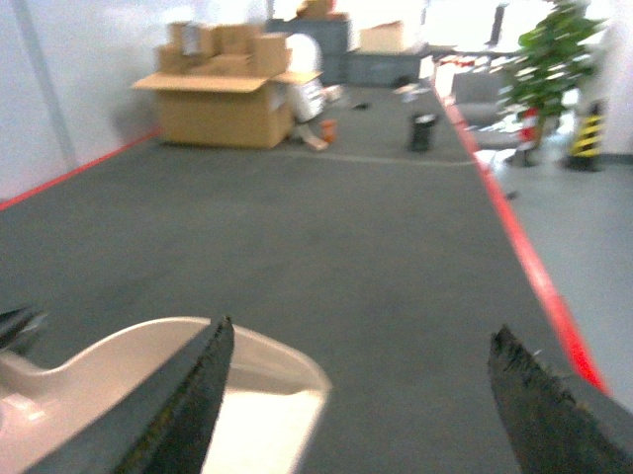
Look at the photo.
(1) Does the spot at pixel (x=418, y=359) appear closer to the camera than the spot at pixel (x=13, y=200) in this picture?
Solution: yes
(2) Pick the nearer of the spot at pixel (x=9, y=194) and the spot at pixel (x=81, y=410).
Solution: That's the spot at pixel (x=81, y=410).
(3) Who is nearer to the camera, the spot at pixel (x=224, y=46) or the spot at pixel (x=393, y=261)?
Solution: Should be the spot at pixel (x=393, y=261).
